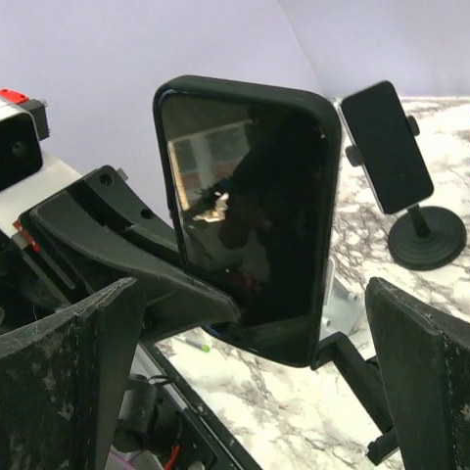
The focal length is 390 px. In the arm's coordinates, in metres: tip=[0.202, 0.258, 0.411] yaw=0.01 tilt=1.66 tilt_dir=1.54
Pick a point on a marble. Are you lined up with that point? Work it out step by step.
Marble: at (298, 418)
Going straight down, the gripper lands at: (361, 402)
Gap right in the picture ≈ -0.165 m
Gap up in the picture ≈ 0.107 m, after correcting for the viewing angle (in raw pixels, the point is below the landing spot)
Picture right, in the arm's axes = (cos(yaw), sin(yaw)) = (cos(0.01), sin(0.01)) = (1.000, 0.010)
Picture up, in the arm's axes = (-sin(yaw), cos(yaw)) = (-0.010, 1.000)
Move = gap right * picture right + gap up * picture up = -0.165 * (1.000, 0.010) + 0.107 * (-0.010, 1.000) = (-0.166, 0.105) m
Goal = tip + move = (0.202, 0.258) + (-0.166, 0.105) = (0.036, 0.363) m
Distance to move = sqrt((-0.166)^2 + 0.105^2) = 0.196 m
Lined up (within 0.02 m)? 0.196 >= 0.02, so no
